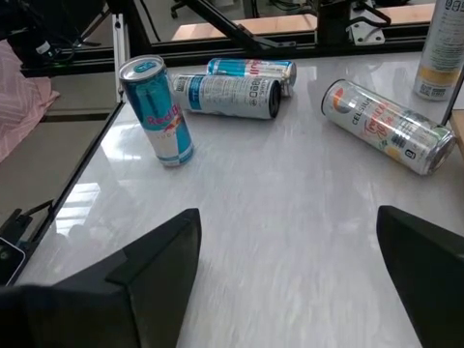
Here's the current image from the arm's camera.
Question: Would the left-right distance between the can located at (244, 97) and the canned beverage located at (416, 140) start shrinking if the can located at (244, 97) rolled toward the left of the picture?
A. no B. yes
Answer: A.

Question: If the canned beverage located at (416, 140) were pushed sideways toward the image's middle, would it go left or right?
A. left B. right
Answer: A.

